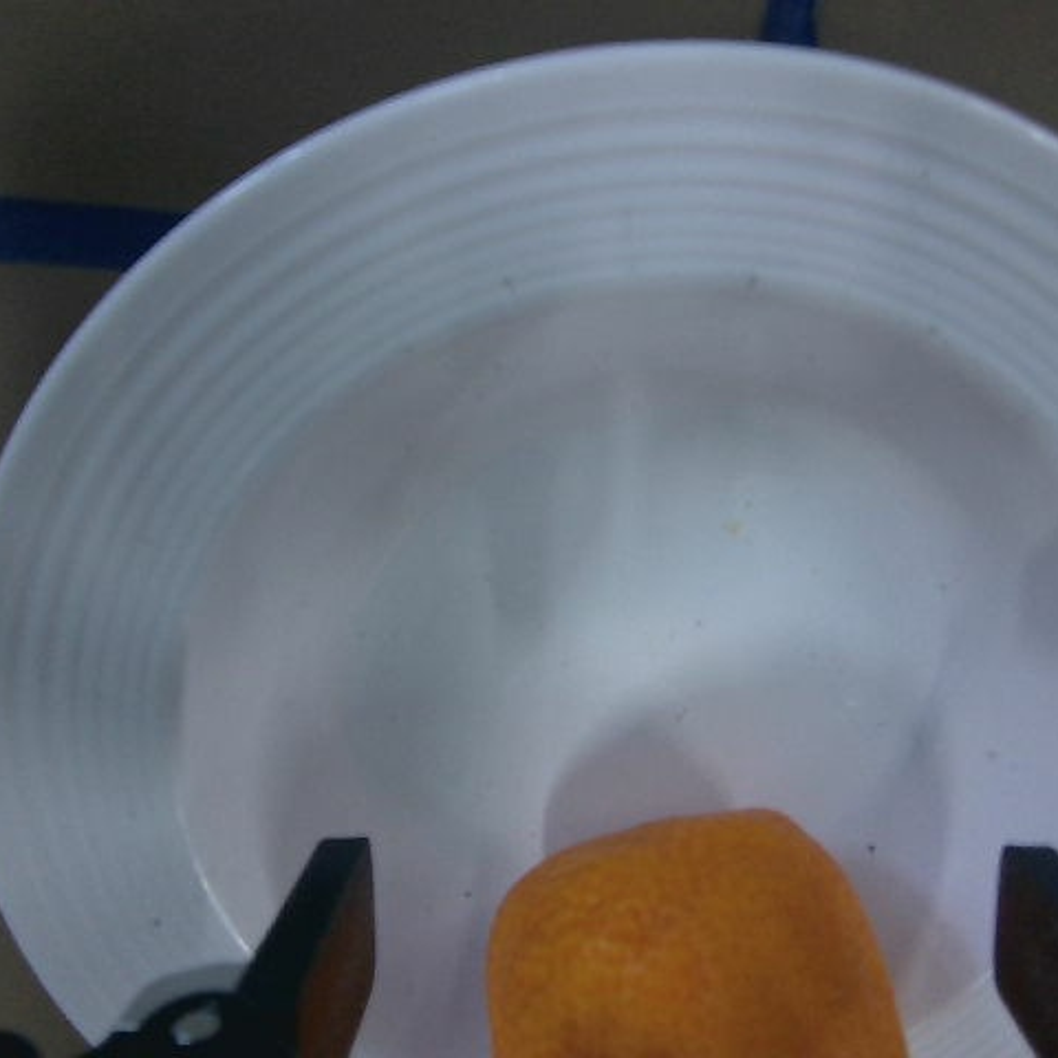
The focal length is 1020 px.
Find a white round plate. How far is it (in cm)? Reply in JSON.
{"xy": [638, 430], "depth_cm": 17.3}
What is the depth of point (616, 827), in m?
0.21
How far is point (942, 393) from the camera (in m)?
0.16
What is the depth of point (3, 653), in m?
0.16
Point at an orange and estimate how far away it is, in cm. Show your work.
Location: (697, 935)
Edges: (492, 933), (871, 933)
Size in pixels = 871 - 492 = 379 px
True size ≈ 6.5 cm
Distance from the camera = focal length · true size / size in pixels = 1020 · 6.5 / 379 = 17.5 cm
